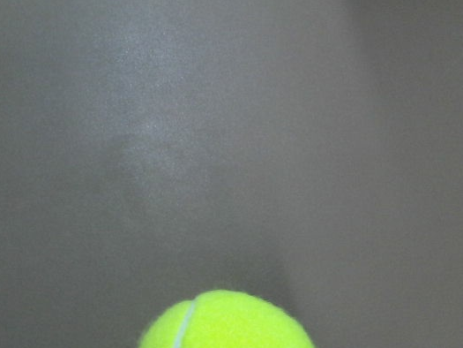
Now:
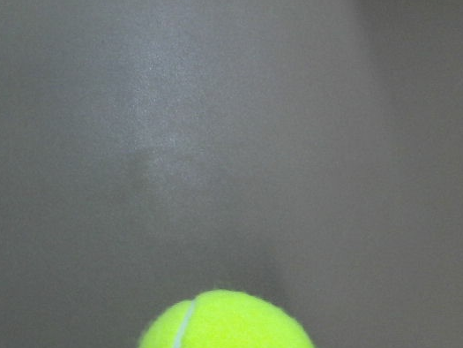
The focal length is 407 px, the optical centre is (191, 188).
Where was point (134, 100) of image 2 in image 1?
[109, 85]
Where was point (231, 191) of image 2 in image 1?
[211, 180]
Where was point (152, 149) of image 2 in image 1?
[128, 137]
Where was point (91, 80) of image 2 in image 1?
[63, 64]
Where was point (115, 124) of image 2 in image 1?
[89, 110]
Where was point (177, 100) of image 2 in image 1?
[155, 85]
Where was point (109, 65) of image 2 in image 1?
[83, 48]
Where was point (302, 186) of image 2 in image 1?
[287, 175]
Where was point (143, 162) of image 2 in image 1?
[118, 151]
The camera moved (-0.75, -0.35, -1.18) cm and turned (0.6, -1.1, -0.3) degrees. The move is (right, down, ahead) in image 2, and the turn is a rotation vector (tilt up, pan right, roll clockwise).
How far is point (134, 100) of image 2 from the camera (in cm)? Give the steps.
In image 1: (109, 85)
Lens distortion: small
Without the rotation = (109, 85) rotated by (-0.6, 1.1, 0.3) degrees = (118, 89)
Shift in x = 118 - 134 = -16 px
Pixels from centre = 118 - 191 = -73 px
Depth = (focal length * move right - pixels from centre * move ahead) / shift = (407 * (-0.75) - (-73) * (-1.18)) / (-16) = (-305.25 - 86.14) / (-16) = -391.39 / (-16) = 24.5 cm
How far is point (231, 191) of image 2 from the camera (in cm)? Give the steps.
In image 1: (211, 180)
Lens distortion: small
Without the rotation = (211, 180) rotated by (-0.6, 1.1, 0.3) degrees = (219, 184)
Shift in x = 219 - 231 = -12 px
Pixels from centre = 219 - 191 = 28 px
Depth = (focal length * move right - pixels from centre * move ahead) / shift = (407 * (-0.75) - 28 * (-1.18)) / (-12) = (-305.25 - (-33.04)) / (-12) = -272.21 / (-12) = 22.7 cm
